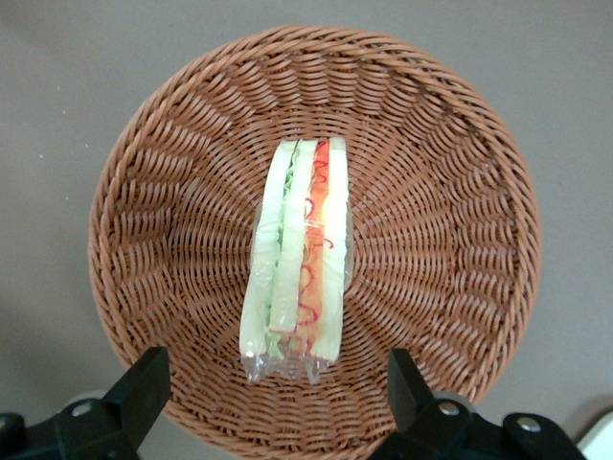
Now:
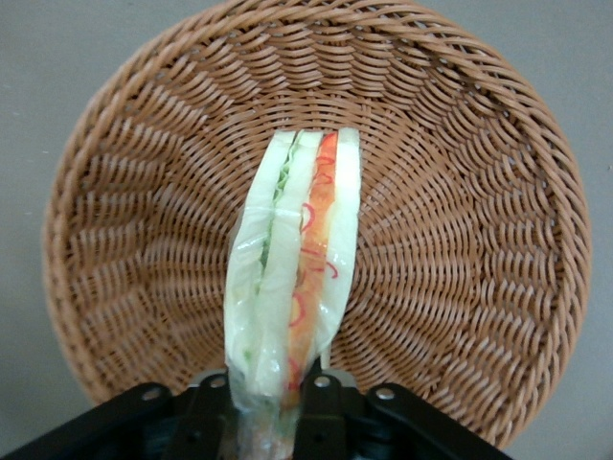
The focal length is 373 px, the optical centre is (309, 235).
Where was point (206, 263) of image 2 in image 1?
[223, 247]
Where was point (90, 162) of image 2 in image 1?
[136, 155]
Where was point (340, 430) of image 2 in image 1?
on the gripper
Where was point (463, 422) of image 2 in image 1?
[436, 388]
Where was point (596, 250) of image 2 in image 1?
[551, 251]
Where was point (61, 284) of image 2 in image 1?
[103, 256]
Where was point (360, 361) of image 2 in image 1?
[351, 338]
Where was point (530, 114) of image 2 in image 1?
[495, 135]
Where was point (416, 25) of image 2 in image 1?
[408, 60]
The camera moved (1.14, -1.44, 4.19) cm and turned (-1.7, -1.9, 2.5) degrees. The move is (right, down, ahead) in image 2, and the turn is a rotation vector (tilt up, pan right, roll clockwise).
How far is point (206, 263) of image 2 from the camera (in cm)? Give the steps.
Match in image 1: (223, 247)
Lens distortion: small
Corrected for the turn = (223, 247) rotated by (1.7, 1.9, -2.5) degrees = (236, 239)
Parallax in x = 236 - 206 = 30 px
Pixels from centre = 236 - 309 = -73 px
Depth = (focal length · move right - pixels from centre · move ahead) / parallax = (373 · 1.14 - (-73) · 4.19) / 30 = (425.22 - (-305.87)) / 30 = 731.09 / 30 = 24.4 cm
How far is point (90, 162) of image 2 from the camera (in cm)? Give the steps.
Match in image 1: (136, 155)
Lens distortion: small
Corrected for the turn = (136, 155) rotated by (1.7, 1.9, -2.5) degrees = (146, 152)
Parallax in x = 146 - 90 = 56 px
Pixels from centre = 146 - 309 = -163 px
Depth = (focal length · move right - pixels from centre · move ahead) / parallax = (373 · 1.14 - (-163) · 4.19) / 56 = (425.22 - (-682.97)) / 56 = 1108.19 / 56 = 19.8 cm
